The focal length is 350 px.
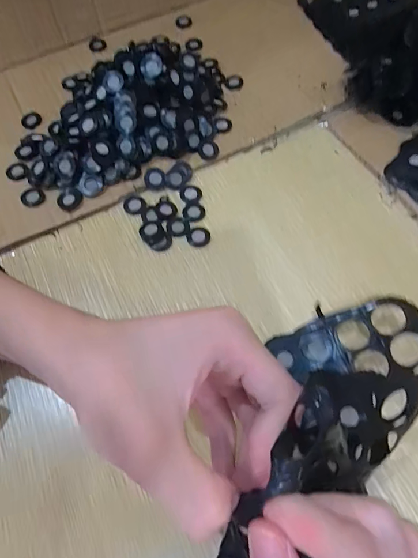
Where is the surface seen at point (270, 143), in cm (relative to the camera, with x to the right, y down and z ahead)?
(5.7, -12.7, 33.2)

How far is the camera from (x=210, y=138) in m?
0.32

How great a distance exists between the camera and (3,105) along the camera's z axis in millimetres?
343

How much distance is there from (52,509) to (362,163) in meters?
0.35

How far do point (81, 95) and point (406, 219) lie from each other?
320 mm

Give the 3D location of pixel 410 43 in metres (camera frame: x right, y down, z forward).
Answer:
(0.172, -0.202, 0.308)

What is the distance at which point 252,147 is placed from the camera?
32.8 cm

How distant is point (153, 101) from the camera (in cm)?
30.9

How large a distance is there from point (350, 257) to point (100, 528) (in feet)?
0.80

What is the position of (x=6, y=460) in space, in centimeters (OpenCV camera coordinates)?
(-12.2, 10.9, 20.9)

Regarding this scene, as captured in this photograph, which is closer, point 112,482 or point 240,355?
point 240,355

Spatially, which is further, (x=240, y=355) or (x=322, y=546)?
(x=240, y=355)

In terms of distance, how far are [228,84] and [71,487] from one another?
370 mm

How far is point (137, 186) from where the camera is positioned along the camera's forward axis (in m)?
0.30

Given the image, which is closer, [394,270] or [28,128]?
[394,270]

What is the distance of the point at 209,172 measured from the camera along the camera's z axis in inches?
12.31

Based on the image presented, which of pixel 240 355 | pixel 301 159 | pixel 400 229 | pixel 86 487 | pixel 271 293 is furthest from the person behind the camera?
pixel 301 159

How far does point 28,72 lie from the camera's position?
384mm

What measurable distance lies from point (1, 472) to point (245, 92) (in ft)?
1.22

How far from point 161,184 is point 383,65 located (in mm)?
226

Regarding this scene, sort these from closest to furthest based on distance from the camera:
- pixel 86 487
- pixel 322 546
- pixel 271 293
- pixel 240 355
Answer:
1. pixel 322 546
2. pixel 240 355
3. pixel 86 487
4. pixel 271 293

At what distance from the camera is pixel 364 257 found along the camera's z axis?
0.28 meters

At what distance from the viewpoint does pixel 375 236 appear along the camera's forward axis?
28.6 cm
